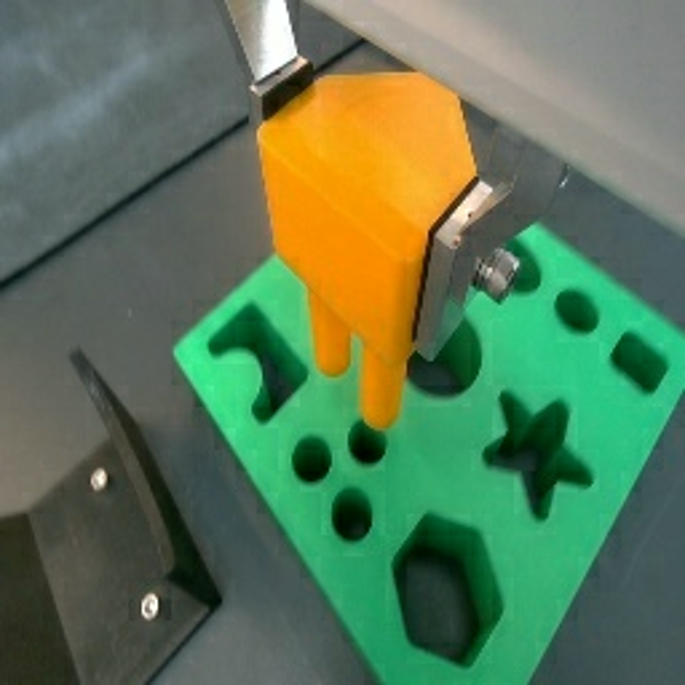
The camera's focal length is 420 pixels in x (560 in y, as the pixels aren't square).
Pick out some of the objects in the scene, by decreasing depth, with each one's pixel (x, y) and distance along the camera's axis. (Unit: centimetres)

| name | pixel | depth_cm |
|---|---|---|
| black plastic bracket | [103, 579] | 25.6 |
| green shape sorting board | [450, 544] | 23.8 |

